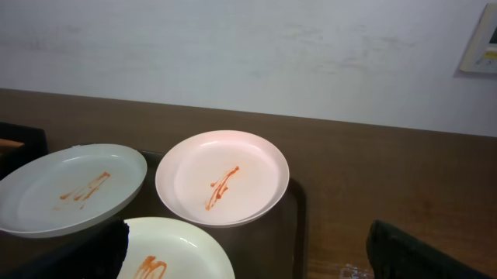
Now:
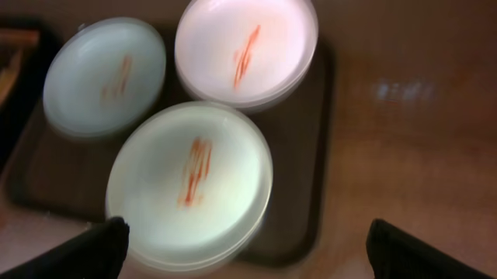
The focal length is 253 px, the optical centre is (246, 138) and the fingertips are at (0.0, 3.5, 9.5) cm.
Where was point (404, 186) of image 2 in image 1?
out of view
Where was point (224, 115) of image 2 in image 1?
[188, 233]
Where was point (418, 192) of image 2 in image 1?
out of view
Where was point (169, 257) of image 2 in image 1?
out of view
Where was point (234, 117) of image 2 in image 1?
[199, 236]
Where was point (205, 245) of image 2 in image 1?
out of view
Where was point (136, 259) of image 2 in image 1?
out of view
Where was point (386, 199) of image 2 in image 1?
out of view
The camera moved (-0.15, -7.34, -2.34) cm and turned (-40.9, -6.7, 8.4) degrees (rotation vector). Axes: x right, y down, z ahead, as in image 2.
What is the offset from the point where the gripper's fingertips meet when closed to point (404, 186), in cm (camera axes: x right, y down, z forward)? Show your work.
In image 1: out of view, so can't triangulate
Depth ≈ 27.6 cm
Right of the camera ≈ 17.5 cm
Down from the camera ≈ 5.3 cm
Offset = (right, down, depth) - fingertips = (17.5, 5.3, 27.6) - (0.0, 3.5, 9.5) = (17.5, 1.8, 18.1) cm
If I closed now, would that point be between the fingertips? no
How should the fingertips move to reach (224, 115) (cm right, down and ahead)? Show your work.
In image 1: (188, 233)
Lens distortion: small
Without the rotation = (188, 233) rotated by (40.9, 6.7, -8.4) degrees = (220, 50)
Disparity in y = 50 - 115 = -65 px
Pixels from centre = 50 - 138 = -88 px
Depth = (focal length × move down - pixels from centre × move ahead) / disparity = (253 × (-7.34) - (-88) × (-2.34)) / (-65) = (-1857.02 - 205.92) / (-65) = -2062.94 / (-65) = 31.7 cm
Right of the camera = (x - centre x) × depth / focal length = (224 - 246) × 31.7 / 253 = -2.8 cm
Down from the camera = (y - centre y) × depth / focal length = (115 - 138) × 31.7 / 253 = -2.9 cm
Offset = (right, down, depth) - fingertips = (-2.8, -2.9, 31.7) - (0.0, 3.5, 9.5) = (-2.8, -6.4, 22.2) cm
If I closed now, would that point be between the fingertips? no
